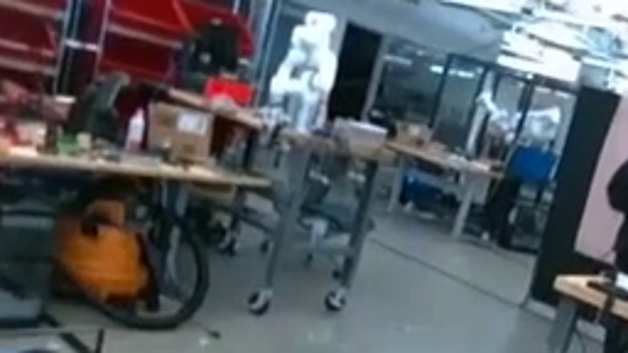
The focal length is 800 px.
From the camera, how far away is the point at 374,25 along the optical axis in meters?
5.872

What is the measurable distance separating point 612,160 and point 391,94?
5.448 feet

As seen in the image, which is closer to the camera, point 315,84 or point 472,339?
point 315,84

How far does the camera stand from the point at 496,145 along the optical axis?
5.674 meters

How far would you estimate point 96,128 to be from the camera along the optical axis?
3.749 m

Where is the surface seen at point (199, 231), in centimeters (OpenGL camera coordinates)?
(-54.8, -28.0, -400.1)

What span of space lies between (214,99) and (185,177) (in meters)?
0.915

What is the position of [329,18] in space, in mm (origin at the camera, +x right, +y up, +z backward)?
(90, 733, -3887)

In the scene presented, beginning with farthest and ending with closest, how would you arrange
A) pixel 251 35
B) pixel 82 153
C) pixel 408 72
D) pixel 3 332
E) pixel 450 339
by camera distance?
pixel 408 72 → pixel 251 35 → pixel 450 339 → pixel 82 153 → pixel 3 332

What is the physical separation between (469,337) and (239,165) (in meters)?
1.574

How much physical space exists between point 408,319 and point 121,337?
65.93 inches

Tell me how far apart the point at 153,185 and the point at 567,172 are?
2777 mm

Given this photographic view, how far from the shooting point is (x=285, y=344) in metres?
3.692

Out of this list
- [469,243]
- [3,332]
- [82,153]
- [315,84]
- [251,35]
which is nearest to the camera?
[3,332]

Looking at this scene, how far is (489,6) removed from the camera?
5.709m

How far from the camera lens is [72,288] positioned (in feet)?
12.151

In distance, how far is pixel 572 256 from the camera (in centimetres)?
507.6

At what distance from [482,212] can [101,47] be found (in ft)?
9.748

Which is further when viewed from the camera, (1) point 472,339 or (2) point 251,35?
(2) point 251,35

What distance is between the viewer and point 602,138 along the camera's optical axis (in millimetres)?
4974

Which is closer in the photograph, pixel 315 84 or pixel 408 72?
pixel 315 84

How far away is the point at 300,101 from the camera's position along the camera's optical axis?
3915 mm

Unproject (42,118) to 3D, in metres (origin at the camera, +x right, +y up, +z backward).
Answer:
(-1.149, 0.232, -3.642)
